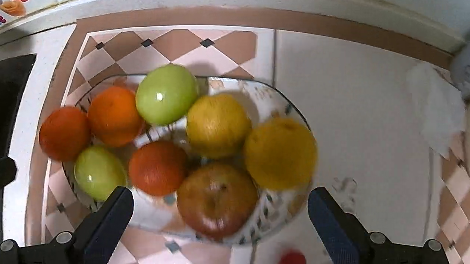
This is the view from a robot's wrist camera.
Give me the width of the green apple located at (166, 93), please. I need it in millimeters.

58 mm

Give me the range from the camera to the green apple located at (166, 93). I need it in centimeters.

19.0 cm

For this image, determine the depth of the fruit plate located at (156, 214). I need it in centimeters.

21.0 cm

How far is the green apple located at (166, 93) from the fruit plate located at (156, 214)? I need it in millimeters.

118 mm

